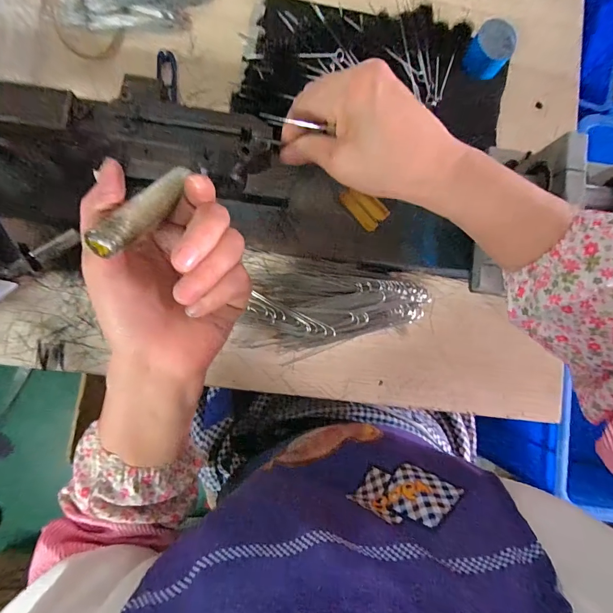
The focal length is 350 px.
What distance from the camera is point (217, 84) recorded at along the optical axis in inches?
16.86

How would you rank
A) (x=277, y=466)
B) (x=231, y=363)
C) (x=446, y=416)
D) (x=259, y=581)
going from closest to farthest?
(x=259, y=581) < (x=277, y=466) < (x=231, y=363) < (x=446, y=416)

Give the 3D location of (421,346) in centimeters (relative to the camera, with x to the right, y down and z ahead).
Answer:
(14.0, 4.9, 43.1)

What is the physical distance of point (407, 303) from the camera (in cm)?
40.3

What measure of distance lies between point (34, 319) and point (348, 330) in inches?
13.72

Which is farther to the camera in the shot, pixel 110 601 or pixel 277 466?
pixel 277 466

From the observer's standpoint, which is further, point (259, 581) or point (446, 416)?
point (446, 416)

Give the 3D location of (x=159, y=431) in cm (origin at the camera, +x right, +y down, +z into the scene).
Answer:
(-10.1, 8.6, 24.3)

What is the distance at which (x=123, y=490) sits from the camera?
0.257m

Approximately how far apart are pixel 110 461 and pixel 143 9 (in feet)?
1.643

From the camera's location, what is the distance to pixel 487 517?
0.215 meters

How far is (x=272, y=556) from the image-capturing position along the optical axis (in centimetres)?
19.8

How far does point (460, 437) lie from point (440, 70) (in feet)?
1.497

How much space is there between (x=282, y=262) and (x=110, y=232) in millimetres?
241

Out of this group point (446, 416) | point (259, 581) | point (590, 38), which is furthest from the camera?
point (590, 38)

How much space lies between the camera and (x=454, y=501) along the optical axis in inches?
9.03

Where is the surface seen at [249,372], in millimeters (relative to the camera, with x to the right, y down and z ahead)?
(-66, 76, 409)

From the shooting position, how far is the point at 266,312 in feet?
1.307

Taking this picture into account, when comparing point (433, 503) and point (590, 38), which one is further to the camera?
point (590, 38)

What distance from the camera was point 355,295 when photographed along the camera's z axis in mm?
400

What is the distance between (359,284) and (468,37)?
340mm

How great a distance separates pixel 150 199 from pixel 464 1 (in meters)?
0.508

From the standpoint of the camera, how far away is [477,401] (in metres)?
0.430
